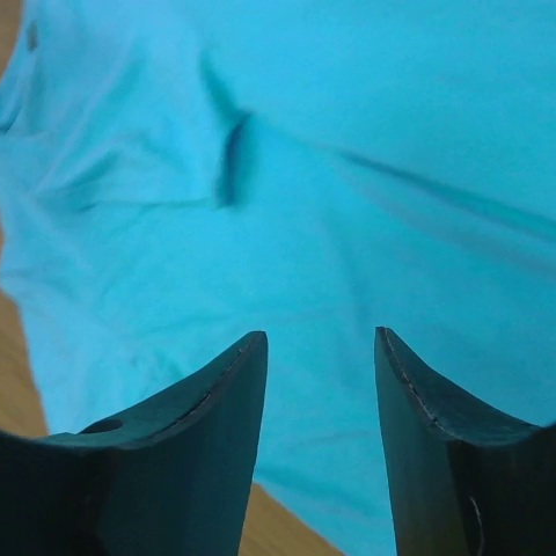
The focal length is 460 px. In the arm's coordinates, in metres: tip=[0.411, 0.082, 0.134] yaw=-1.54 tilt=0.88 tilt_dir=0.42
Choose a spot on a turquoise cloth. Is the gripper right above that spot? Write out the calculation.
Turquoise cloth: at (468, 176)
Where the gripper would land: (409, 301)
Error right in the image ≈ 0.031 m
Error up in the image ≈ 0.063 m
Image right, in the arm's axes = (cos(yaw), sin(yaw)) = (cos(-1.54), sin(-1.54)) = (0.031, -1.000)
Image up, in the arm's axes = (-sin(yaw), cos(yaw)) = (1.000, 0.031)
Move = error right · image right + error up · image up = 0.031 · (0.031, -1.000) + 0.063 · (1.000, 0.031) = (0.064, -0.029) m
New position = tip + move = (0.411, 0.082) + (0.064, -0.029) = (0.475, 0.053) m
Distance to move = √(0.064² + (-0.029)²) = 0.070 m
Lined up (within 0.02 m)? 0.070 ≥ 0.02, so no
